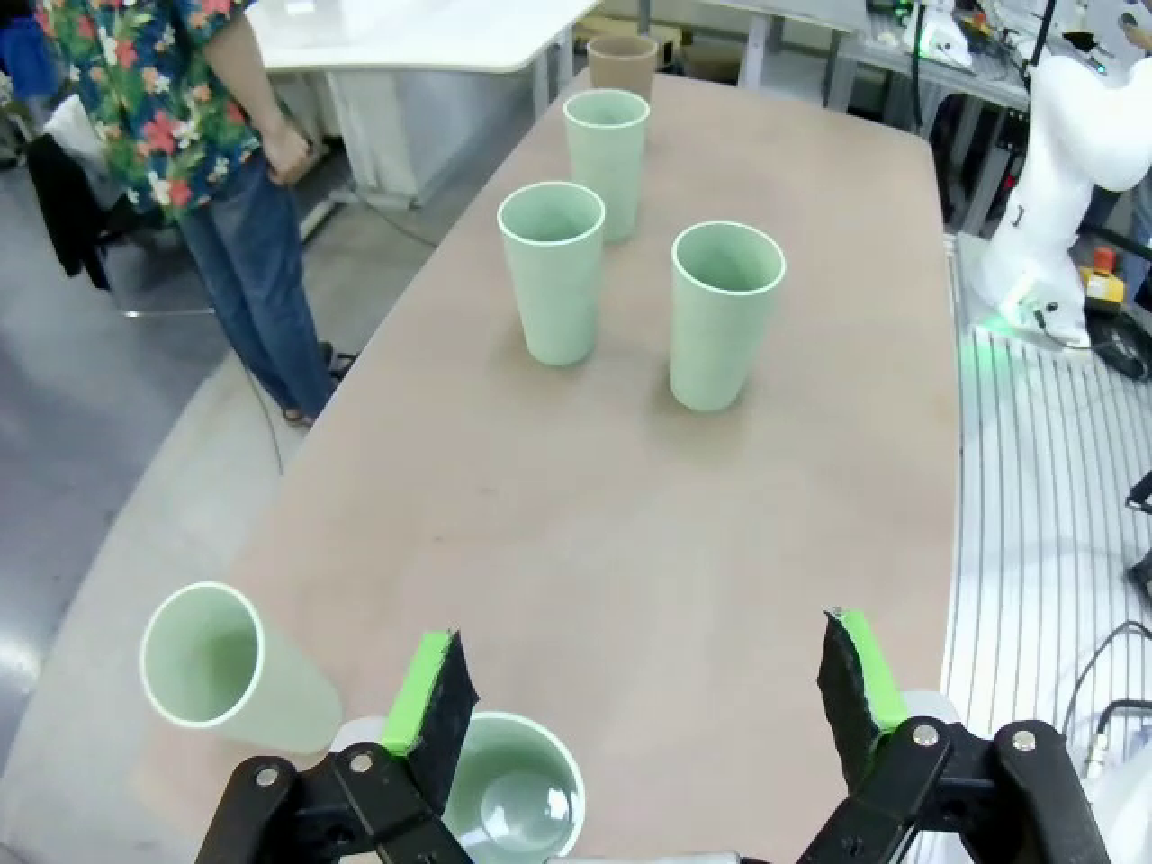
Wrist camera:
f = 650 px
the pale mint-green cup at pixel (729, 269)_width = 7.6 cm
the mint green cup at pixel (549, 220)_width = 7.6 cm
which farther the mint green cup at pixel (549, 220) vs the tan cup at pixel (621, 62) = The tan cup
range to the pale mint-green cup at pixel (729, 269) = 53.8 cm
